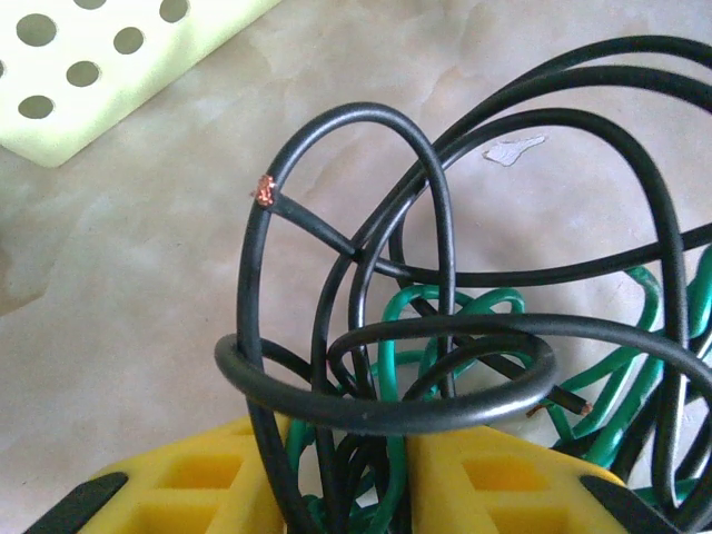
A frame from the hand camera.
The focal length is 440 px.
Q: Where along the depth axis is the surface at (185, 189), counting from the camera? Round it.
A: 13cm
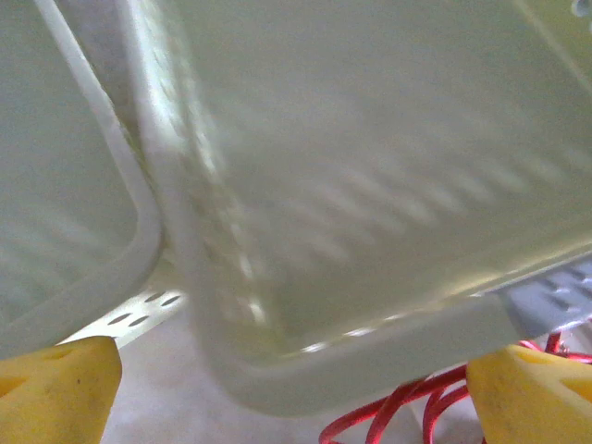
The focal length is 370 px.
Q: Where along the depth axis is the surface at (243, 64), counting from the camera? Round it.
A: 21cm
